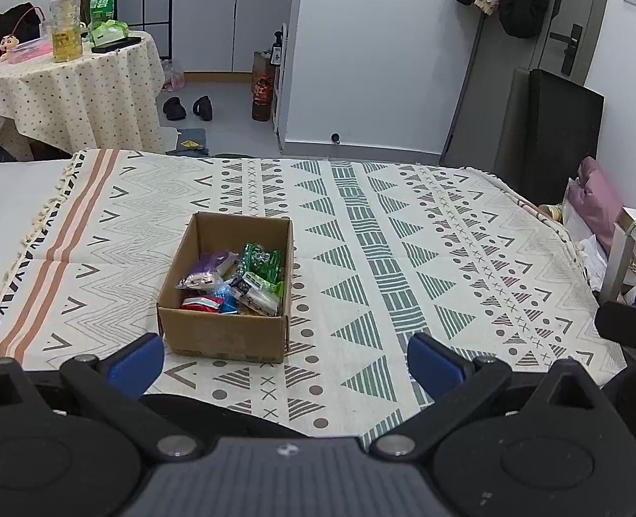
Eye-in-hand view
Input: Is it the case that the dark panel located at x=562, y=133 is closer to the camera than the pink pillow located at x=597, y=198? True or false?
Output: False
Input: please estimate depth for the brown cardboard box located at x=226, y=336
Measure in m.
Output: It's roughly 0.430 m from the lens.
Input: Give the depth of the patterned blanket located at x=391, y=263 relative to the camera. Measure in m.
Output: The depth is 0.675 m.
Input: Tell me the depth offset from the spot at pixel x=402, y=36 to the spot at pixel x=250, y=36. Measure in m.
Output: 0.901 m more distance.
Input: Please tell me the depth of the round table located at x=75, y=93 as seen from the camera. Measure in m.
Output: Depth: 0.738 m.
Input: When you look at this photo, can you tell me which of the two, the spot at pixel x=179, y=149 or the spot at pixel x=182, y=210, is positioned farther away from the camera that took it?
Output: I'd go with the spot at pixel x=179, y=149.
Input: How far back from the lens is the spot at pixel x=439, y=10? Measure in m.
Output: The spot at pixel x=439, y=10 sits about 1.454 m away.
